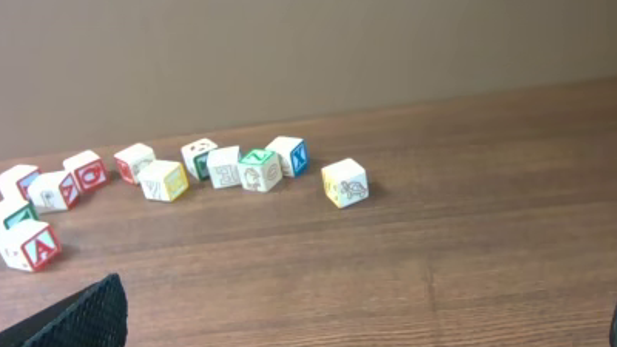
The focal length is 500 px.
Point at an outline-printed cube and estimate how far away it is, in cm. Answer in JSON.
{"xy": [259, 170], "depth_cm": 48.2}
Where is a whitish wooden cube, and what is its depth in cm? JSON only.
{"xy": [346, 179], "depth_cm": 44.5}
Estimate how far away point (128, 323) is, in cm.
35.1
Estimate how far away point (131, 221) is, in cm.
46.9
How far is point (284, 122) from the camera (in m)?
0.63
